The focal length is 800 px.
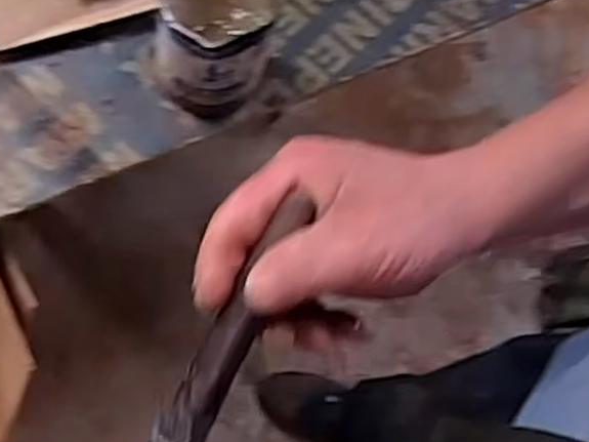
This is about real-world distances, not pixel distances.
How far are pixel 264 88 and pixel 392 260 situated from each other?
33.6 centimetres

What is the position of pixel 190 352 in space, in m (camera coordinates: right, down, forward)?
(-0.168, 0.210, 1.276)

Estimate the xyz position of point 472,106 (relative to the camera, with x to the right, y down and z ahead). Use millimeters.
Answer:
(314, -210, 1540)

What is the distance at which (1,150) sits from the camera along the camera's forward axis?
1.909 feet

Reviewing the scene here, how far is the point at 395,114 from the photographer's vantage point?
58.20 inches

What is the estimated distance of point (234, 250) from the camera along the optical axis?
12.68 inches

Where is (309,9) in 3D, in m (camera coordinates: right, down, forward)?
(0.011, -0.171, 0.660)

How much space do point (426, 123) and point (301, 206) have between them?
3.979 feet

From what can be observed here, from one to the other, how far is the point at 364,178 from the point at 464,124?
1.248 meters

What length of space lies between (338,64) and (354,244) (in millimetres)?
362

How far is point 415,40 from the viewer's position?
67.2 centimetres

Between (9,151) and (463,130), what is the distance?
1095 mm

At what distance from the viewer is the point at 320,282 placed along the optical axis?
0.309m

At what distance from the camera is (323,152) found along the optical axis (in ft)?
1.101

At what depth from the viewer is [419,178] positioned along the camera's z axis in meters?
0.343

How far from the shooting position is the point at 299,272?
30.7cm

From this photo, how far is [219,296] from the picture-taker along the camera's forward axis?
0.323 metres

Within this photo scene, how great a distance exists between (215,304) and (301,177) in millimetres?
61
